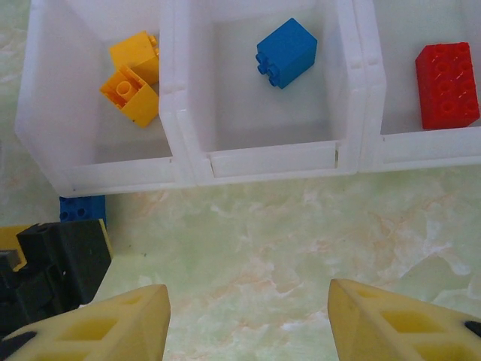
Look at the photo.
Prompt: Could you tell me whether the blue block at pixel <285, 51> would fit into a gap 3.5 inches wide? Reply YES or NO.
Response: YES

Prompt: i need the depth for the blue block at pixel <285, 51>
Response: approx. 23.5 centimeters

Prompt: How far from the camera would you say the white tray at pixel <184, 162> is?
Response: approx. 21.5 centimeters

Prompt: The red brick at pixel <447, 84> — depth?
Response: approx. 21.8 centimeters

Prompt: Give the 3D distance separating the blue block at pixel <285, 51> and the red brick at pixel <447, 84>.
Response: approx. 12.5 centimeters

